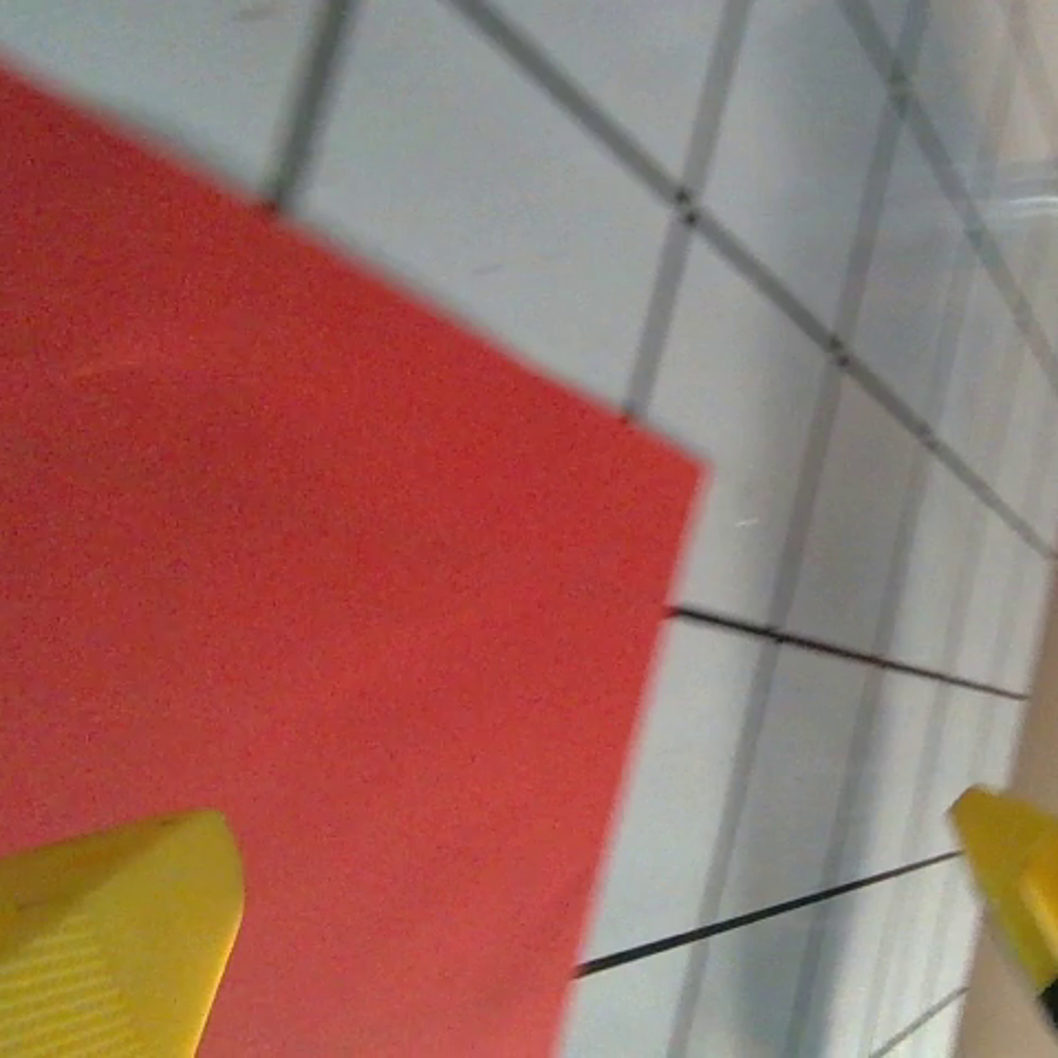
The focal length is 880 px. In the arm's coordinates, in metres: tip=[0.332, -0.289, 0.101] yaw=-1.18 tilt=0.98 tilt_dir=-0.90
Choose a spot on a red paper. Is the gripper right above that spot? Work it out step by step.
Red paper: at (298, 567)
Where the gripper would land: (222, 676)
Error right in the picture ~ 0.015 m
Error up in the picture ~ 0.015 m
Picture right, in the arm's axes = (cos(yaw), sin(yaw)) = (cos(-1.18), sin(-1.18)) = (0.381, -0.925)
Picture up, in the arm's axes = (-sin(yaw), cos(yaw)) = (0.925, 0.381)
Move = error right * picture right + error up * picture up = 0.015 * (0.381, -0.925) + 0.015 * (0.925, 0.381) = (0.020, -0.008) m
Goal = tip + move = (0.332, -0.289) + (0.020, -0.008) = (0.352, -0.297) m
Distance to move = sqrt(0.020**2 + (-0.008)**2) = 0.022 m
Lined up (within 0.02 m)? 0.022 >= 0.02, so no
